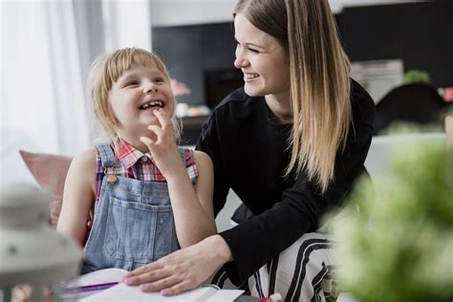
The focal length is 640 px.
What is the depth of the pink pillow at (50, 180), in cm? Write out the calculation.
Edges: (54, 154), (54, 225)
True span ≈ 24.2 cm
Apparent span = 225 − 154 = 71 px
Distance from the camera = focal length × true span ÷ apparent span = 640 × 24.2 ÷ 71 = 218.1 cm
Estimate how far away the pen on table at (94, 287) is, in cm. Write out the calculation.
Edges: (63, 290), (118, 283)
True span ≈ 8.8 cm
Apparent span = √((118 − 63)² + (290 − 283)²) = 55 px
Distance from the camera = focal length × true span ÷ apparent span = 640 × 8.8 ÷ 55 = 102.4 cm
